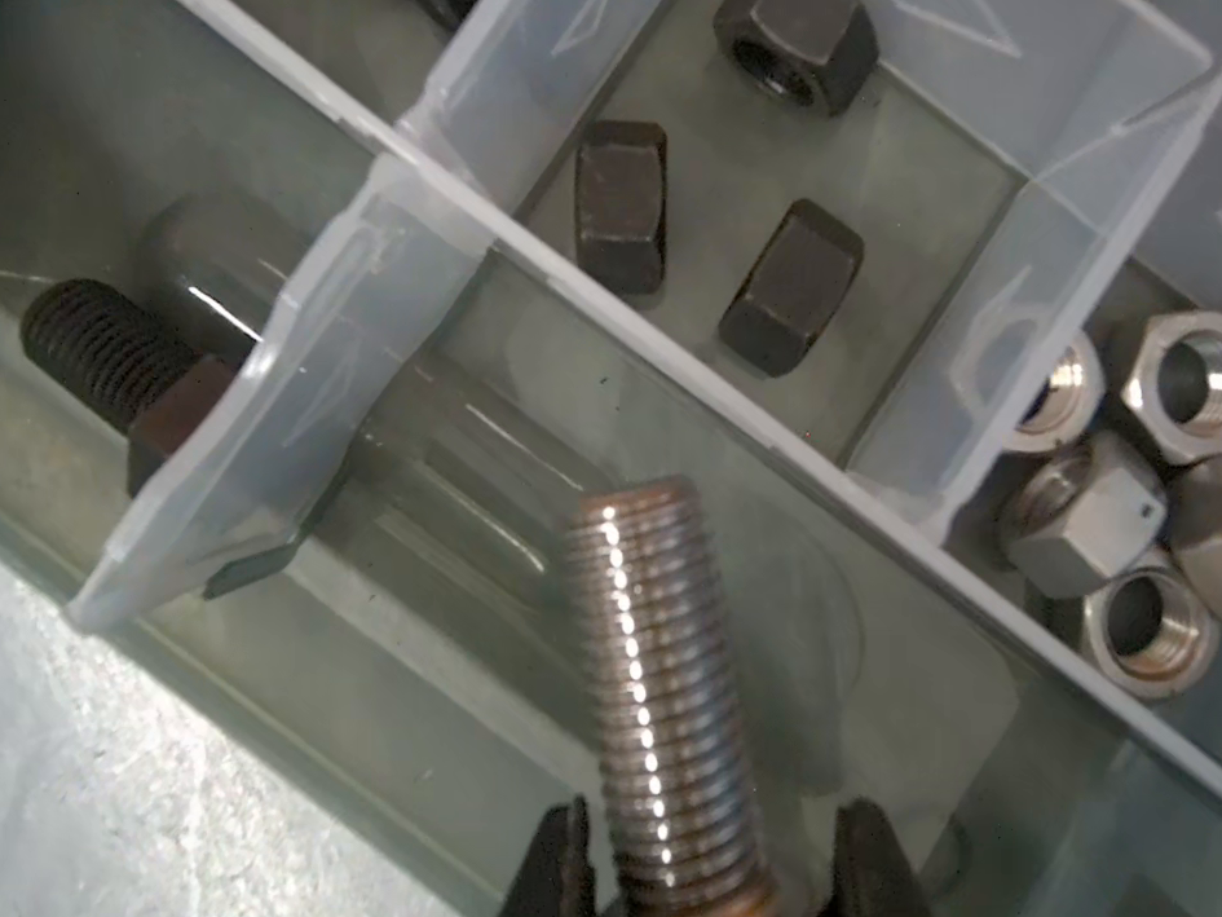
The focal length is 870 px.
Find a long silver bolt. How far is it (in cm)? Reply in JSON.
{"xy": [696, 876], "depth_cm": 7.8}
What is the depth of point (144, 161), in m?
0.151
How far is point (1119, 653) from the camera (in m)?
0.145
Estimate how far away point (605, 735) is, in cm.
8.3
